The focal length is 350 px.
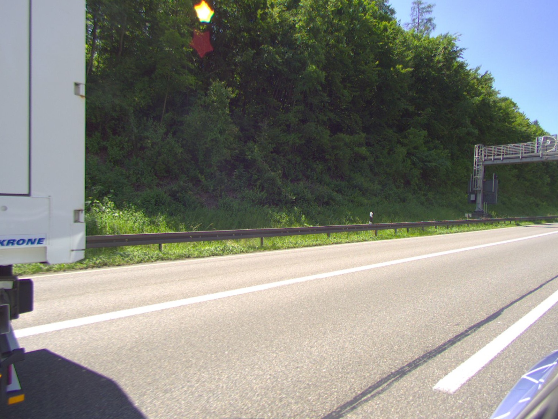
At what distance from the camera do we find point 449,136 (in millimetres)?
47779

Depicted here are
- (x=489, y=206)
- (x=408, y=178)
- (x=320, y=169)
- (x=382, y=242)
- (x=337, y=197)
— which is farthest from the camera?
(x=489, y=206)

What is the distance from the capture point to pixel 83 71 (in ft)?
6.32

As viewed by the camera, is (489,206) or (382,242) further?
(489,206)

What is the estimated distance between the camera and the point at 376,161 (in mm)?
34855

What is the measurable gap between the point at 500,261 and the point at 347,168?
22.0 m

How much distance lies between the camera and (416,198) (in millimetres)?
31609

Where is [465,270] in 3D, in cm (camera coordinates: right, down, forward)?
(450, 142, 874)

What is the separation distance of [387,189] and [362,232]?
12.9 m

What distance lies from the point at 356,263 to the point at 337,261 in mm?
596

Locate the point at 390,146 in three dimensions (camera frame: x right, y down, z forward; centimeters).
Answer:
(1284, -704, 4080)

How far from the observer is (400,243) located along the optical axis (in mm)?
15181

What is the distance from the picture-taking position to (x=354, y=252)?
38.6 ft

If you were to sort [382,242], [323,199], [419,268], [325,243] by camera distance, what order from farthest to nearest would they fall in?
[323,199] → [382,242] → [325,243] → [419,268]

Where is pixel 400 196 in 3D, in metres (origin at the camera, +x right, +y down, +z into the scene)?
(10.66, -1.15, 31.30)

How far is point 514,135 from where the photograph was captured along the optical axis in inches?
2547

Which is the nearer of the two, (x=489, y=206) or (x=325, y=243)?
(x=325, y=243)

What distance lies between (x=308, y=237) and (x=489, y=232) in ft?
50.1

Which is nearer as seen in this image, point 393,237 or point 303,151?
point 393,237

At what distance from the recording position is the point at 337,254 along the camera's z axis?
11.2 meters

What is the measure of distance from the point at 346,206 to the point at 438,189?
73.3ft

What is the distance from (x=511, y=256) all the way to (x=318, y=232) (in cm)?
661

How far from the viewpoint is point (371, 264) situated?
9334 mm
